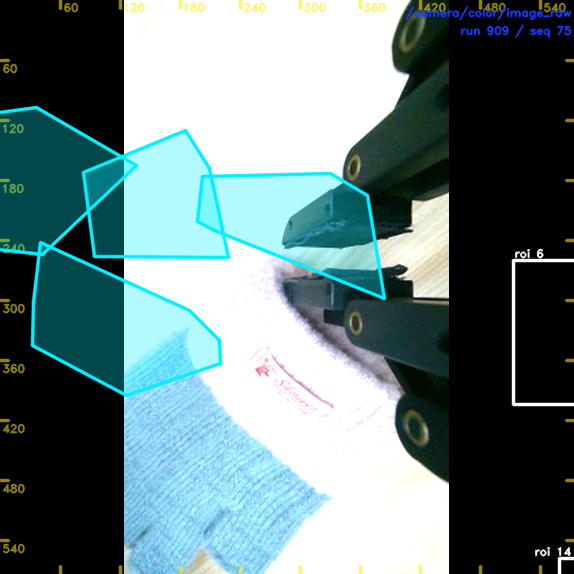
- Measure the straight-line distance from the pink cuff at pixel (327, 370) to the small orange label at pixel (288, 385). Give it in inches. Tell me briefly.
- Estimated: 0.6 inches.
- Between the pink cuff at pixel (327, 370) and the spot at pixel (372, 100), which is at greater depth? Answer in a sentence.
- The spot at pixel (372, 100) is deeper.
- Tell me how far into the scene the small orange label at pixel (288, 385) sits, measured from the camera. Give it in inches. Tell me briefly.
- Depth: 3.9 inches.
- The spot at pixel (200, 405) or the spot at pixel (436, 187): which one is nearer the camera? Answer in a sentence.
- The spot at pixel (436, 187) is closest.
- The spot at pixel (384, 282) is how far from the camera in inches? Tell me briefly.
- Roughly 2.9 inches.
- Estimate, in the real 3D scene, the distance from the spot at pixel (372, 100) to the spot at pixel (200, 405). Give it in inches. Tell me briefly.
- Close to 6.2 inches.
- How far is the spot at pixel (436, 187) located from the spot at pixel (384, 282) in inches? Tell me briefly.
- Looks like 1.0 inches.
